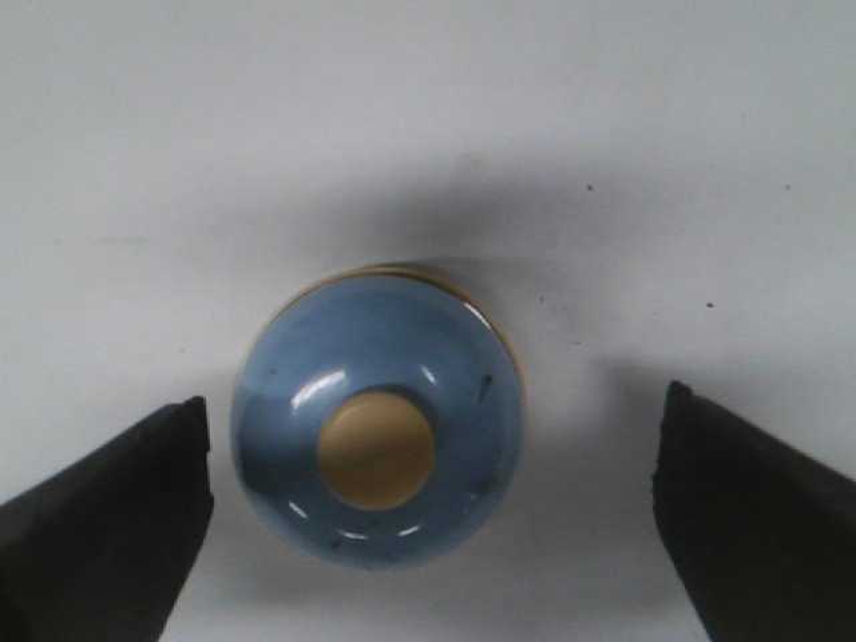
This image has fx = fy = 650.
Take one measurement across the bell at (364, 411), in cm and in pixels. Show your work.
True size ≈ 5.6 cm
Opposite edges: (249, 354), (507, 483)
Size in the image = √((507 − 249)² + (483 − 354)²) = 288 px
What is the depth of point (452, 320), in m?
0.13
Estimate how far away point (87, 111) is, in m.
0.15
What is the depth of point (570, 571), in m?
0.16
